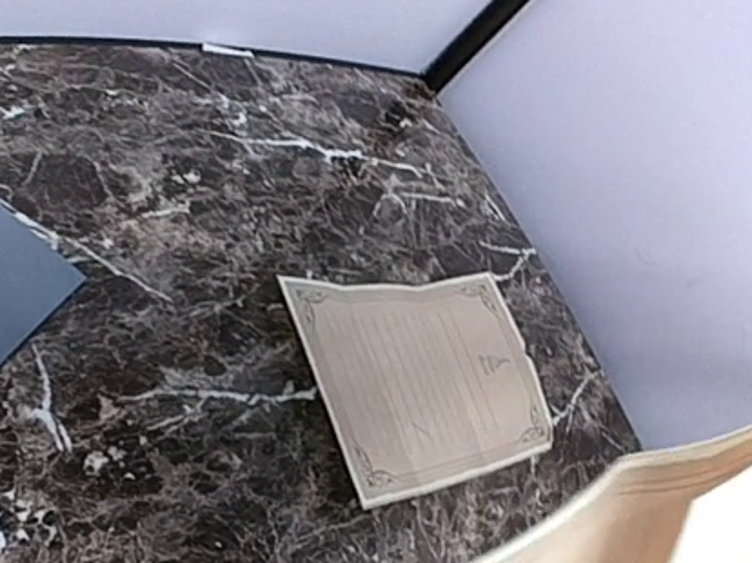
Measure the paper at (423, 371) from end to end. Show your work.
Actual size ≈ 18.5 cm
Opposite edges: (391, 285), (464, 479)
Size in the image = √((464 - 391)² + (479 - 285)²) = 207 px
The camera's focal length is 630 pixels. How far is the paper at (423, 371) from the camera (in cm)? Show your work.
Depth = focal length · actual size / size in the image = 630 · 18.5 / 207 = 56.3 cm
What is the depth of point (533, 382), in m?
0.571
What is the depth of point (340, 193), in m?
0.595
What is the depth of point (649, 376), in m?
0.744
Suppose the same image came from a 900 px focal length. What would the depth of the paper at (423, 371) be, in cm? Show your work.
Depth = focal length · actual size / size in the image = 900 · 18.5 / 207 = 80.4 cm
